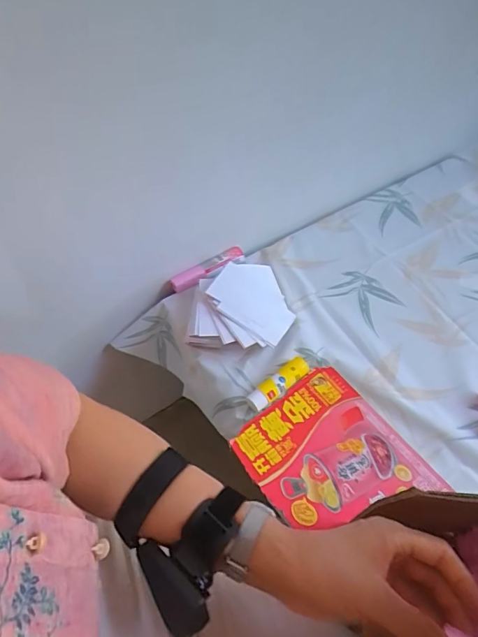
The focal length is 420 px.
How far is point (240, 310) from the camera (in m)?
0.66
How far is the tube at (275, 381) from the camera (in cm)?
62.4
